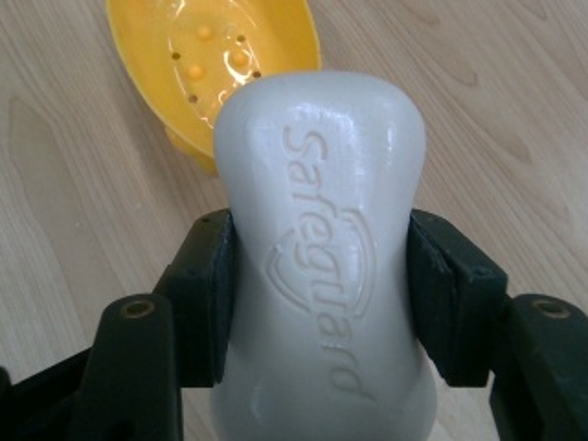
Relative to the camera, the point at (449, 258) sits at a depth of 3.0 in.
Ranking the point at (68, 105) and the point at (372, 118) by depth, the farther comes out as the point at (68, 105).
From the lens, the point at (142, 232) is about 7.4 in away.
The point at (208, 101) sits 7.4 in from the camera.
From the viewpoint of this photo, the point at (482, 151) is 8.3 in away.
